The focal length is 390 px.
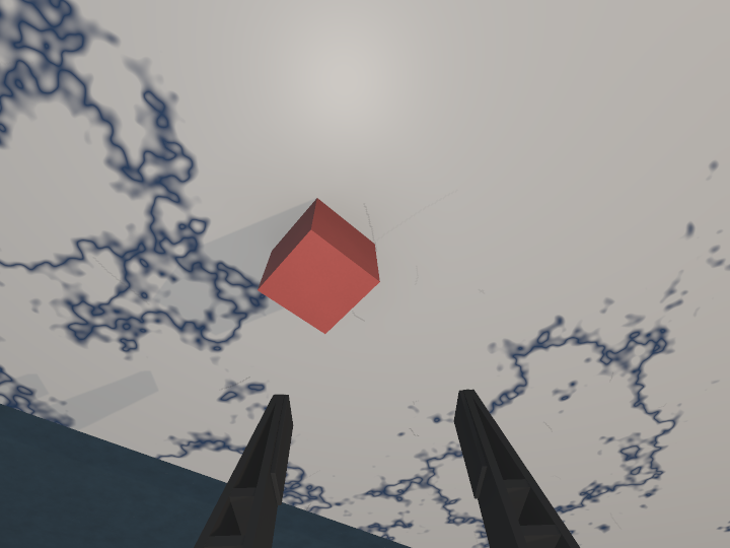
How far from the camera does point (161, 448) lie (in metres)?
0.236

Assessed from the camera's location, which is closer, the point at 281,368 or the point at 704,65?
the point at 704,65

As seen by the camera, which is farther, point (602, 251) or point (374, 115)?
point (602, 251)

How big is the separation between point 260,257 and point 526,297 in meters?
0.127

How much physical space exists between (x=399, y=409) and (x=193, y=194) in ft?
0.518

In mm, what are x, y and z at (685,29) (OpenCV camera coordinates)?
(111, -84, 136)

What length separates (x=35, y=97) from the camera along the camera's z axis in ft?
0.457

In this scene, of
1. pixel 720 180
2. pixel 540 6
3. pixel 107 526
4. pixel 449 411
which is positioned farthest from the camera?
pixel 107 526

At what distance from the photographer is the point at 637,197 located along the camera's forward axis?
0.167m

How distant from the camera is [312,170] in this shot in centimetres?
15.6

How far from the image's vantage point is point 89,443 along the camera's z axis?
117.0 centimetres

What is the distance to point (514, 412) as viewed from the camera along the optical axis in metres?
0.233

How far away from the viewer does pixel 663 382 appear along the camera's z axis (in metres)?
0.225

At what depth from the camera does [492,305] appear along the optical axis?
19.3 cm

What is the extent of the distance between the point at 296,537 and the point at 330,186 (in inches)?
66.38

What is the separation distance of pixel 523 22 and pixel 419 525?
31.4 cm

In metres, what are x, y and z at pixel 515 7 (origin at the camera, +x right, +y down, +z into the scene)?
(0.050, -0.089, 0.131)
